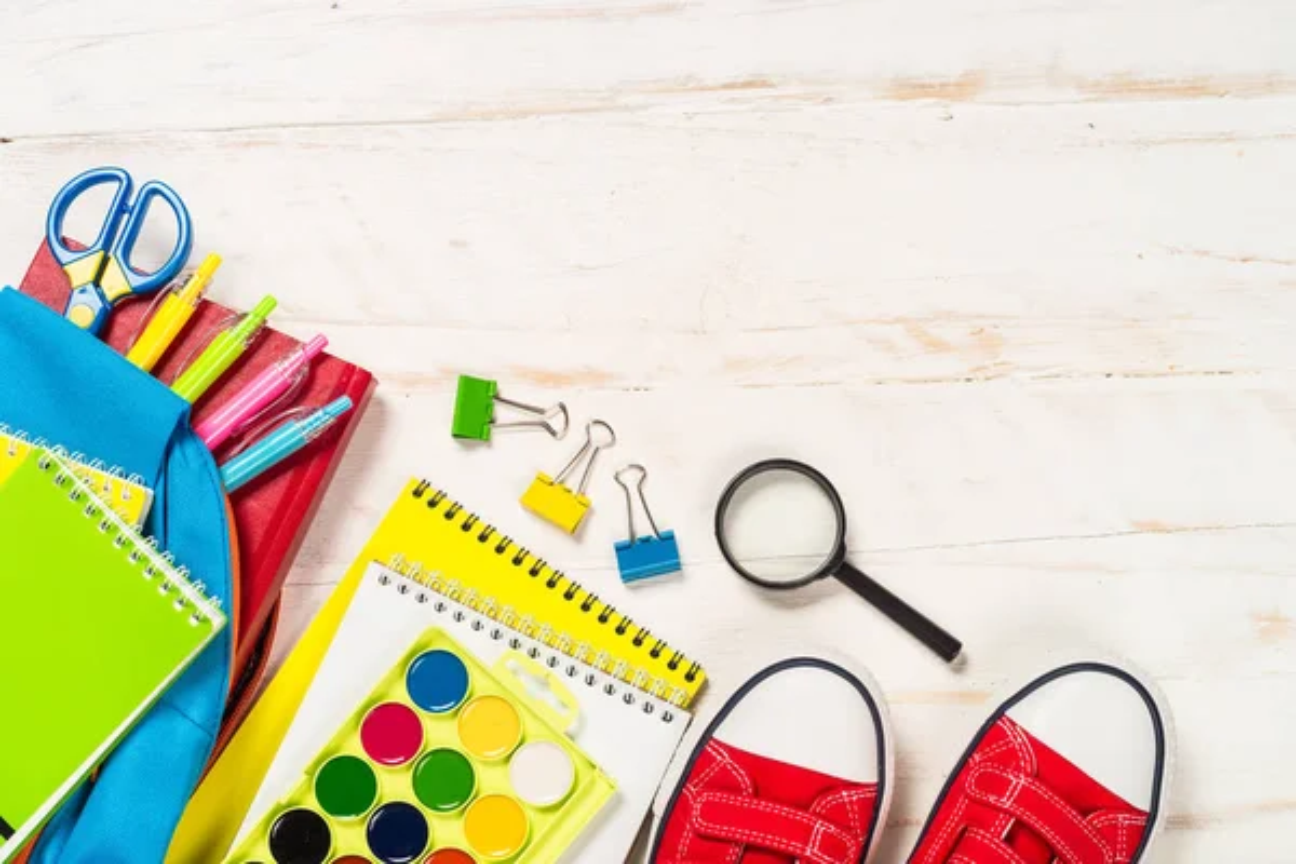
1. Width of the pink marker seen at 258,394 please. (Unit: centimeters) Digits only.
1.1
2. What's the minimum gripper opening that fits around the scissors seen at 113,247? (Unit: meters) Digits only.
0.058
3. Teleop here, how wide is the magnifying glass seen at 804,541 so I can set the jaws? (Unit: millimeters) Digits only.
48
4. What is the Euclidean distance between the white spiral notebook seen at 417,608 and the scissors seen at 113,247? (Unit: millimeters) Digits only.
195
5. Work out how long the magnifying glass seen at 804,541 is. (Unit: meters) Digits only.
0.121
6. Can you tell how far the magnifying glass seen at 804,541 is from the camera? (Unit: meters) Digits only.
0.788
